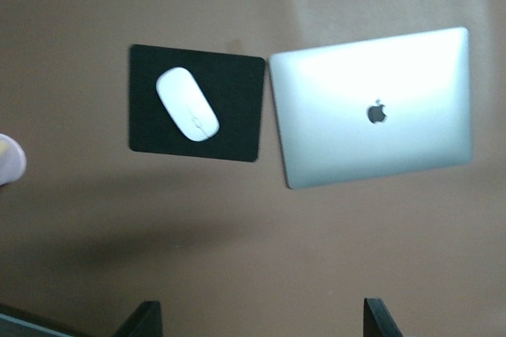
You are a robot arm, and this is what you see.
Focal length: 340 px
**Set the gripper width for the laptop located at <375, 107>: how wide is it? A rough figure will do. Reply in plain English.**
The laptop located at <375, 107> measures 21 centimeters across.

